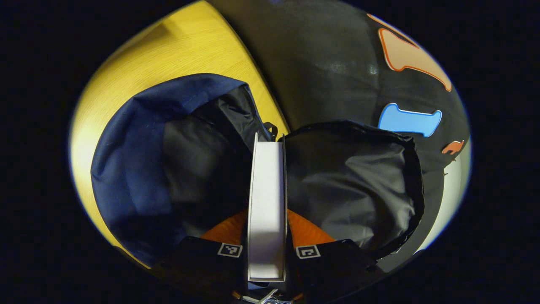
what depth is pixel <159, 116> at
around 9.2 centimetres

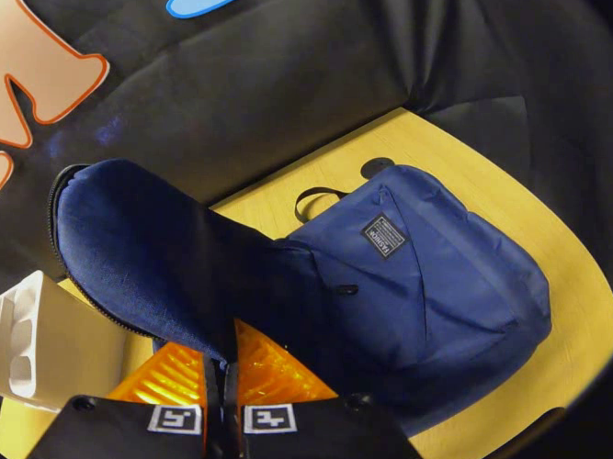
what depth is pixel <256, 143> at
around 46.6 centimetres

